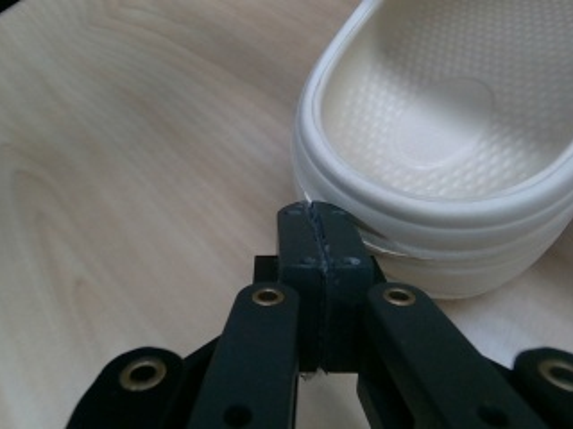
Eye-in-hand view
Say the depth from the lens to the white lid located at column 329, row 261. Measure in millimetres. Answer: I can't find the white lid in this picture.
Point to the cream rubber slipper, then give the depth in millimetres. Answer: column 473, row 134, 134 mm
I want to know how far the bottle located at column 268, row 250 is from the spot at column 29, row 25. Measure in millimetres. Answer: No bottle in view, so I can't say.
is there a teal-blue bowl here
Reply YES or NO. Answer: NO.
